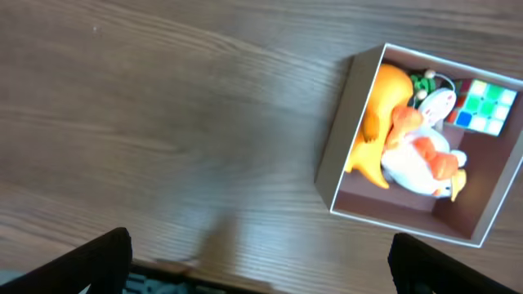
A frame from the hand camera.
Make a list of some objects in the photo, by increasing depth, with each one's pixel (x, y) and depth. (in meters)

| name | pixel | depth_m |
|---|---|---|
| orange plush toy | [392, 87] | 0.305 |
| rubik's cube | [480, 106] | 0.316 |
| open cardboard box | [492, 167] | 0.319 |
| white plush duck | [404, 164] | 0.320 |

